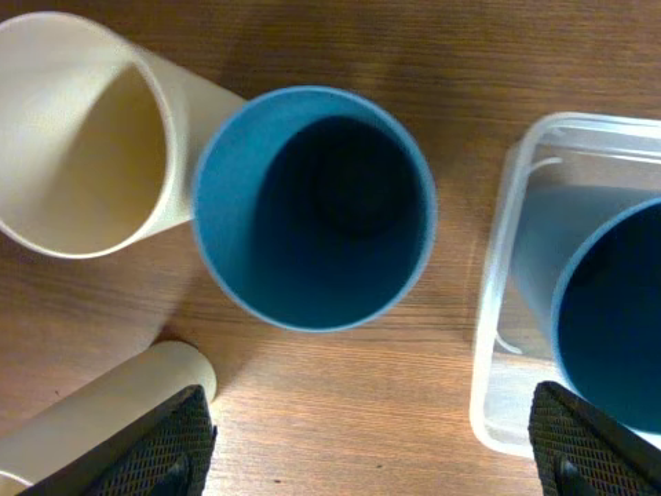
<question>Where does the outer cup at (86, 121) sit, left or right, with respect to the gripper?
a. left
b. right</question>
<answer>a</answer>
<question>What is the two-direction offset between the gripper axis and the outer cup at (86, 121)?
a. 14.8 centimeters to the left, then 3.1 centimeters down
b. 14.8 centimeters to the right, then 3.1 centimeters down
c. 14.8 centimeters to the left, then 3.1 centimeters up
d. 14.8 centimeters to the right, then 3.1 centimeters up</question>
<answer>c</answer>
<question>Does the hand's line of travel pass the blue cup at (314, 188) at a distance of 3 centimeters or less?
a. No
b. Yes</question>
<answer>a</answer>
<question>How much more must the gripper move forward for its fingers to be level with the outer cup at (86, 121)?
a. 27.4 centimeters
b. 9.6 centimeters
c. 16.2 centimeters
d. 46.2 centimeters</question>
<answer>c</answer>
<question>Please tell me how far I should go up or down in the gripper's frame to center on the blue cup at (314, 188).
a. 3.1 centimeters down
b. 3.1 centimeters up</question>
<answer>a</answer>
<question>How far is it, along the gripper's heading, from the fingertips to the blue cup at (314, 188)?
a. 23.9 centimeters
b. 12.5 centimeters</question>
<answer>a</answer>
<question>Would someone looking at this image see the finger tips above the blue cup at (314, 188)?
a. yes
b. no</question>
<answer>b</answer>
